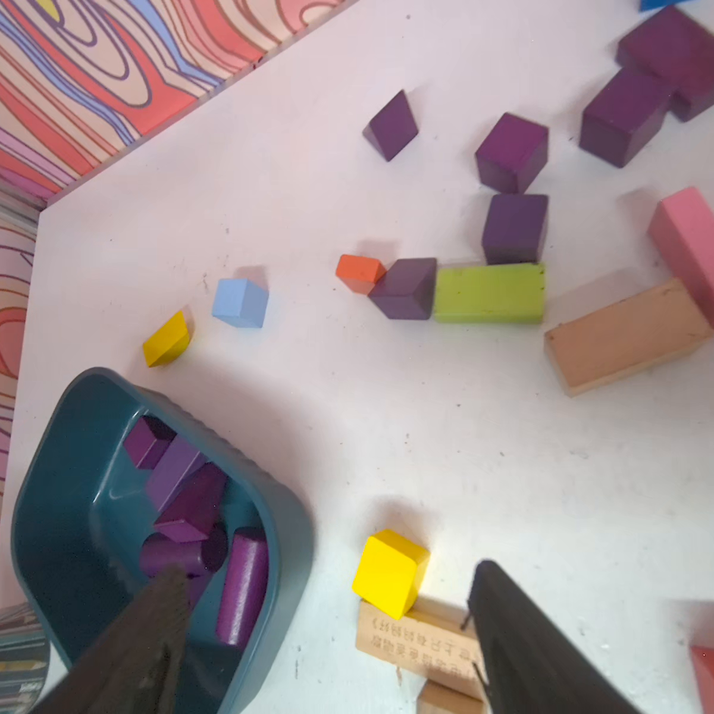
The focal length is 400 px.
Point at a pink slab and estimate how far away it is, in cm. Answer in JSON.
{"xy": [708, 257], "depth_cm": 18.4}
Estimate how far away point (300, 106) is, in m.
0.373
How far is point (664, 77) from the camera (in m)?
0.221
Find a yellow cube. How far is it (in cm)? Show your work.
Position in the image: (390, 575)
Edge pixels: (361, 557), (419, 588)
Apparent size = √((419 − 361)² + (588 − 557)²) = 66 px
True size ≈ 3.5 cm
Distance = focal length × true size / apparent size = 400 × 3.5 / 66 = 21.2 cm
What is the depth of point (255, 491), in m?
0.227
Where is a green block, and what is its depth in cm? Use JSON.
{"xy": [488, 293], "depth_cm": 24.0}
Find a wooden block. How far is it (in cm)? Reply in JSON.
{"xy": [420, 644], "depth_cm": 21.8}
